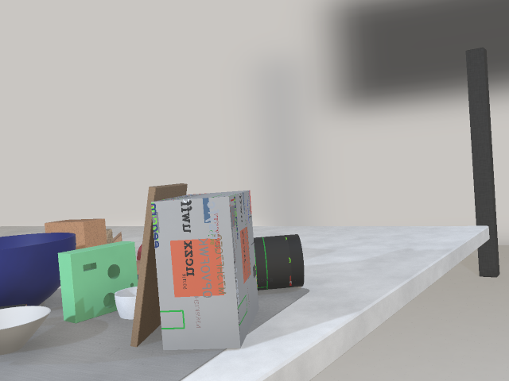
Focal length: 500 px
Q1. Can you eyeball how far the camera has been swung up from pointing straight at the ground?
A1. 88°.

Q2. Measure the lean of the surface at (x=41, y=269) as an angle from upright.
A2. 16°.

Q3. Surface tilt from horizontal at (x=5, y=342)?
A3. 47°.

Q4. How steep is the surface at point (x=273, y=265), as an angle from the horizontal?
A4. 86°.

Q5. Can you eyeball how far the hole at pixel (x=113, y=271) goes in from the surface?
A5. 2 cm.

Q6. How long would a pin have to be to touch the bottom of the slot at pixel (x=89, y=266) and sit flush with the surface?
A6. 1 cm.

